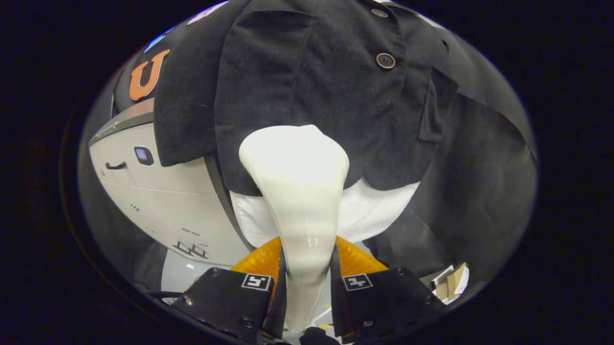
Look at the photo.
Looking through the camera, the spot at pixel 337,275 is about 7.7 centimetres away.
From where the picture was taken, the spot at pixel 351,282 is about 6.2 centimetres away.
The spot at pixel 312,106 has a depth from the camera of 11.8 centimetres.
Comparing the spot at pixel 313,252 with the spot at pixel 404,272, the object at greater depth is the spot at pixel 313,252.
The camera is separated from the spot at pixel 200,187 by 21.1 centimetres.
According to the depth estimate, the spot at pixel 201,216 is 26.9 centimetres from the camera.
